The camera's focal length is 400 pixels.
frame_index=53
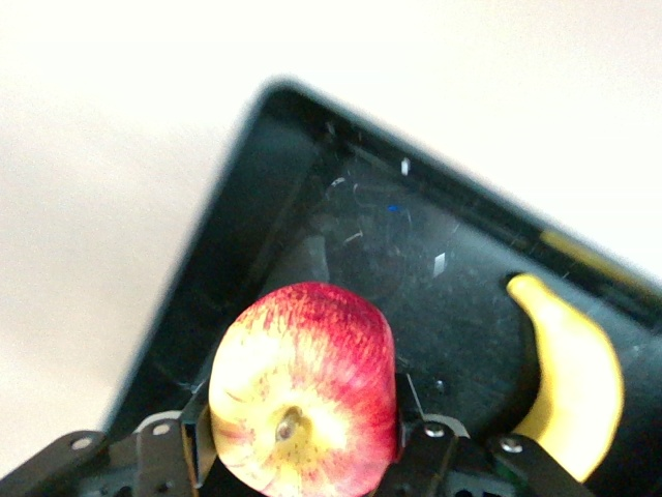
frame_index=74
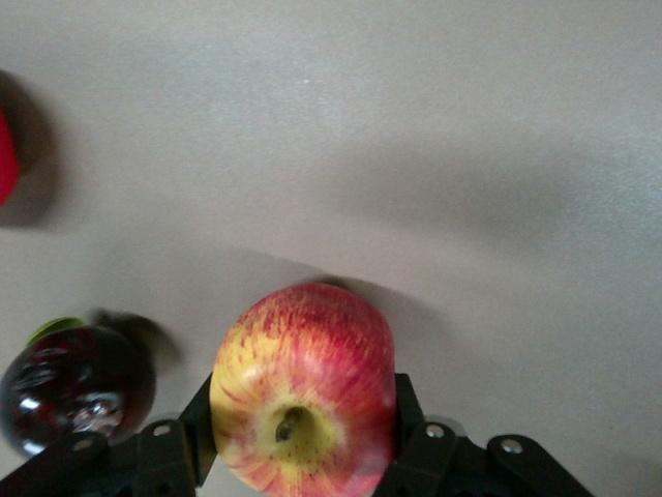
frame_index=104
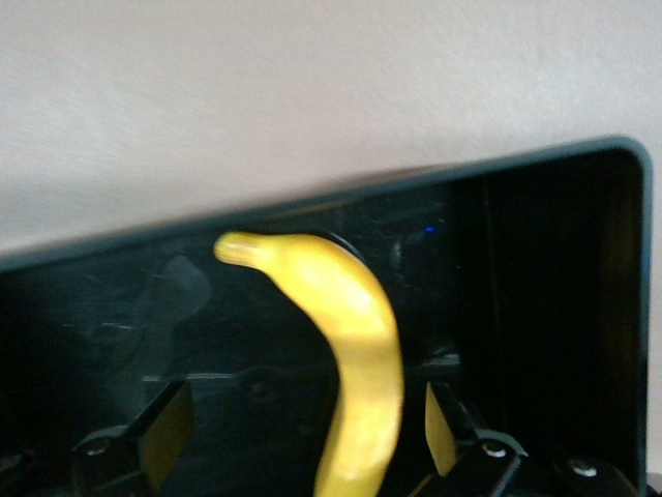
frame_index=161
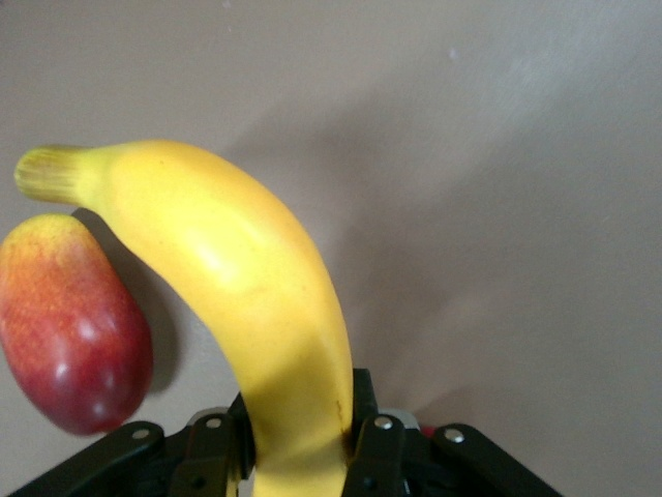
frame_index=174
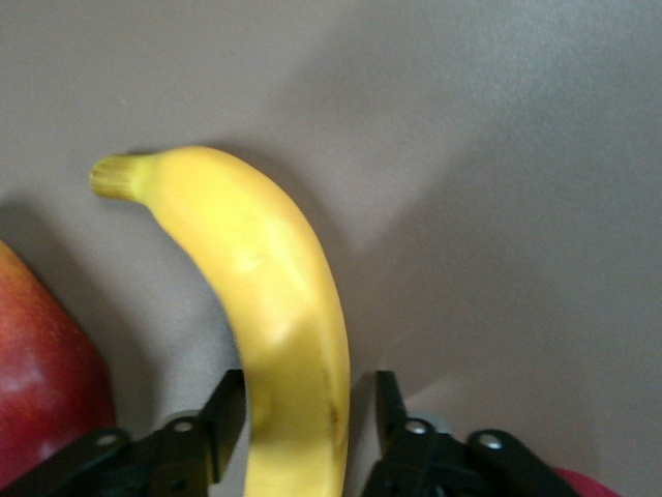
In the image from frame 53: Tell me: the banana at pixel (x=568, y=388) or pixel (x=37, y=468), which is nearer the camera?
Pixel (x=37, y=468)
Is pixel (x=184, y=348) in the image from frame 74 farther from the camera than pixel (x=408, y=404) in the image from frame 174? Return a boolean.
True
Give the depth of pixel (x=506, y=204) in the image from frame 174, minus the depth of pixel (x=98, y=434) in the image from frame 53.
4 cm
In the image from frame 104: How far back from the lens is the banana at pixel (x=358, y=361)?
Approximately 18 cm
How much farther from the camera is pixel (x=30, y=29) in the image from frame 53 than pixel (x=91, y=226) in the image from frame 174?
12 cm
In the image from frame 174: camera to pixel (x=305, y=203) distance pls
Approximately 16 cm
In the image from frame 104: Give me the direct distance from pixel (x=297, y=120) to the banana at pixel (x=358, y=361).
Approximately 12 cm
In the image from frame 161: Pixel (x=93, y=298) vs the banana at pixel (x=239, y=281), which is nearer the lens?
The banana at pixel (x=239, y=281)
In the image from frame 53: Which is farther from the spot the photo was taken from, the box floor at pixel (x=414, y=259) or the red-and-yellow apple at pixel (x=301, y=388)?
The box floor
